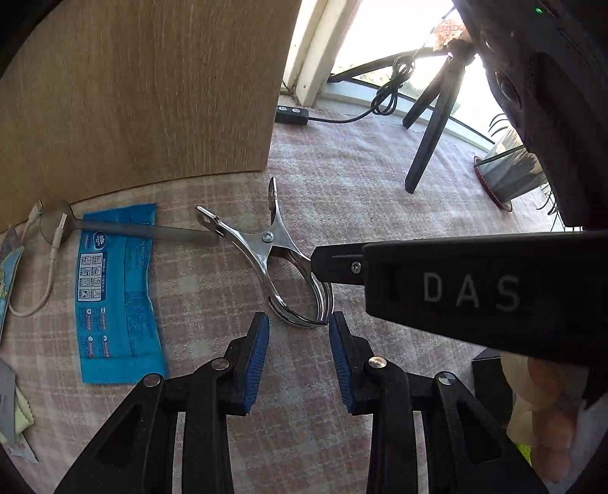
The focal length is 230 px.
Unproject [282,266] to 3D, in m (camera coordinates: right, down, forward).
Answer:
(-0.012, 0.006, 0.156)

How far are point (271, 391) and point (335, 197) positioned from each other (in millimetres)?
157

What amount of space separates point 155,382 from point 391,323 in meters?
0.157

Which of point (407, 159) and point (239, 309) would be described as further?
point (407, 159)

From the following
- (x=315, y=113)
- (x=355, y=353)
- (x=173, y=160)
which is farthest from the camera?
(x=315, y=113)

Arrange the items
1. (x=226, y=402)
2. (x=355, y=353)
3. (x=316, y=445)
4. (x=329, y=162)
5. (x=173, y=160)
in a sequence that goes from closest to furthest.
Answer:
1. (x=226, y=402)
2. (x=355, y=353)
3. (x=316, y=445)
4. (x=173, y=160)
5. (x=329, y=162)

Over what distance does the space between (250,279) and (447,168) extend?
0.334 meters

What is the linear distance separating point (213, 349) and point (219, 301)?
30mm

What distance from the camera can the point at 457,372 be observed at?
0.162 m

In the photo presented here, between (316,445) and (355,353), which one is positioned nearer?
(355,353)

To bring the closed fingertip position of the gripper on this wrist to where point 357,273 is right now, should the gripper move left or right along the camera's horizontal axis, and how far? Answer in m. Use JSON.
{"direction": "right", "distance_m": 0.024}

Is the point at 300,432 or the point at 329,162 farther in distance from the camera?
the point at 329,162

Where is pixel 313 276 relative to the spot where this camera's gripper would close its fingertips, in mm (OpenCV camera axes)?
(9, -22, 23)

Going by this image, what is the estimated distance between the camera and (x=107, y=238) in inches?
4.82

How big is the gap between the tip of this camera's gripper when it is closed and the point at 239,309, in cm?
3.8

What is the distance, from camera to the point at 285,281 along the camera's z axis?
0.501ft

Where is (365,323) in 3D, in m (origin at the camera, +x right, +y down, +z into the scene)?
(0.047, 0.047, 0.157)

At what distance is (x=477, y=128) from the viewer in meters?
0.392

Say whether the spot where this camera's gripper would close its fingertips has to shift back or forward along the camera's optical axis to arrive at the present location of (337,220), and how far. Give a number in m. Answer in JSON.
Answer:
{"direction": "forward", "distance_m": 0.053}

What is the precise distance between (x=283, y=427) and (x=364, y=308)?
0.099m

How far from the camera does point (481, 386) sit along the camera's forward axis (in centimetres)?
15.4

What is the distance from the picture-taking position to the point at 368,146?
240 millimetres

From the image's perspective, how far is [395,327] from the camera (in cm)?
16.2

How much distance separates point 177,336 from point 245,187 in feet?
0.390

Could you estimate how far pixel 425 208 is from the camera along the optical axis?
0.228 meters

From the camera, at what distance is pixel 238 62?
9.9 cm

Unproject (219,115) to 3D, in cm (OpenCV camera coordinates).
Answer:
(-5.4, -9.4, 12.7)
